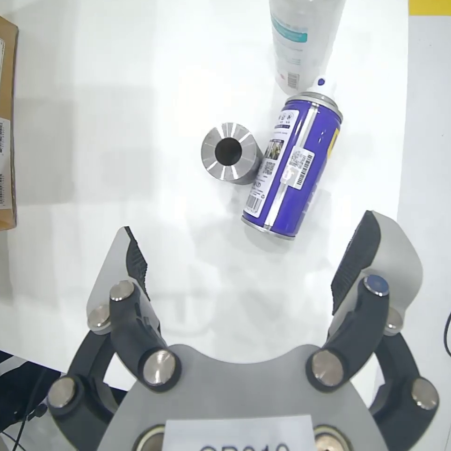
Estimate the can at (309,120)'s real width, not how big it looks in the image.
Something like 43mm.
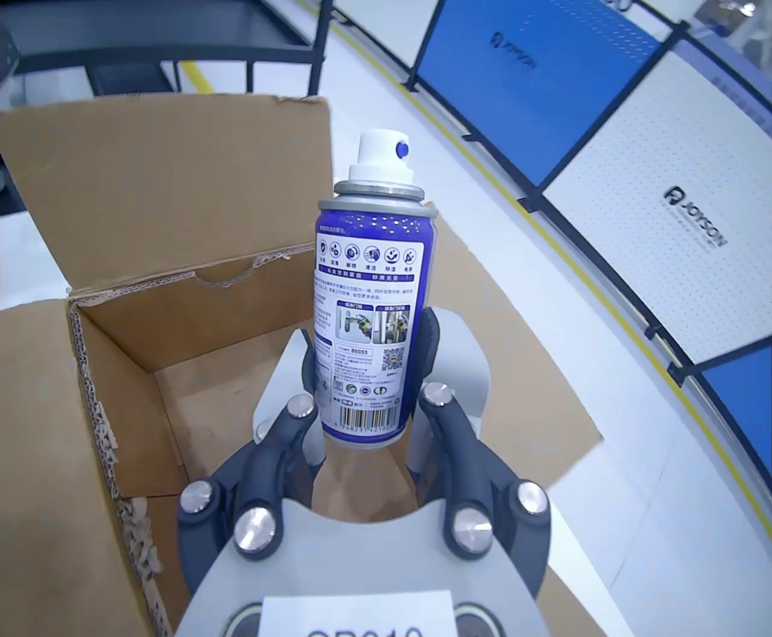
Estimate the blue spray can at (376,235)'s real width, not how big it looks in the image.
Something like 39mm.
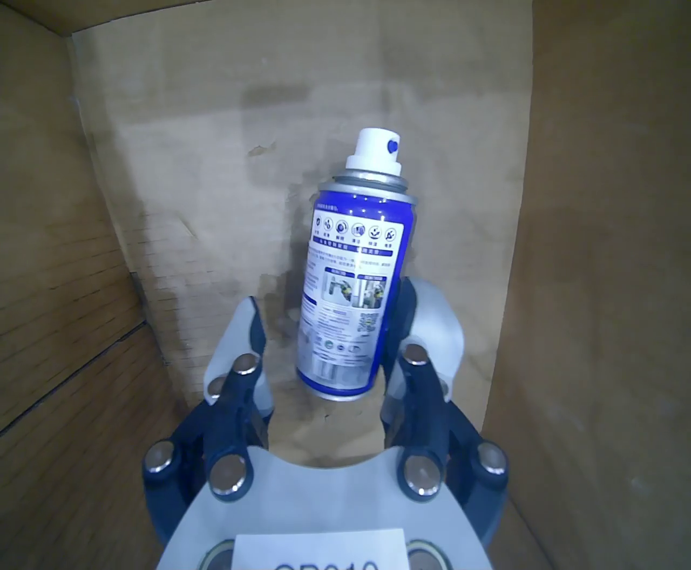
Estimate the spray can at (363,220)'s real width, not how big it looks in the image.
Something like 38mm.
